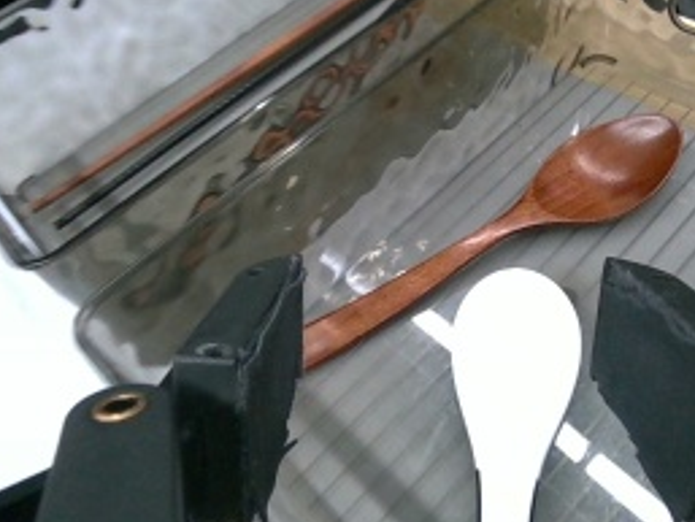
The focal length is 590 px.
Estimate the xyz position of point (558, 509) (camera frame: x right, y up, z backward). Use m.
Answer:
(0.066, -0.078, -0.180)

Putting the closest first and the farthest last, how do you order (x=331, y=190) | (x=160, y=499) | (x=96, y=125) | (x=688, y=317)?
(x=160, y=499), (x=688, y=317), (x=331, y=190), (x=96, y=125)

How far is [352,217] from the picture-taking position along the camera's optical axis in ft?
0.75

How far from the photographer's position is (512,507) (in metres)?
0.17

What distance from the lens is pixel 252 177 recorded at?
0.18m

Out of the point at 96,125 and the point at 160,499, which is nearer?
the point at 160,499

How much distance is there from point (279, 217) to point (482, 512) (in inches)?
4.47

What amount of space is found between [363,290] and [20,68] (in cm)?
20.1

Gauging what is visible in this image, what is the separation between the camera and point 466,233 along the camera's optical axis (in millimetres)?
244

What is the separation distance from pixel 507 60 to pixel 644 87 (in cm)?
8.0

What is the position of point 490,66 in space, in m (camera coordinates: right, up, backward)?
(0.059, 0.080, -0.235)

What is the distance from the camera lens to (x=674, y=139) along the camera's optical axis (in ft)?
0.73

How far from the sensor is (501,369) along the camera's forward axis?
7.50 inches

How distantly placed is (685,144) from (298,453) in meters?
0.21

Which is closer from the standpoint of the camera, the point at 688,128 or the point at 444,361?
the point at 444,361

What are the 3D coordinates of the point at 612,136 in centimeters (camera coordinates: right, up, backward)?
(10.7, 5.0, -22.9)

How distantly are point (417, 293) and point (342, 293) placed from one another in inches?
1.32

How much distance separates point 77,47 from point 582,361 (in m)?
0.28

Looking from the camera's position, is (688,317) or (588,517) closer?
(688,317)

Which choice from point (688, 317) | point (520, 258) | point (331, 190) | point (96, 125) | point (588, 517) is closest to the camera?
point (688, 317)

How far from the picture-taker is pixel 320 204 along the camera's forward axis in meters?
0.21

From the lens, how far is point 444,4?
0.754 ft

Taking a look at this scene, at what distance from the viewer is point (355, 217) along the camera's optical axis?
23.2cm
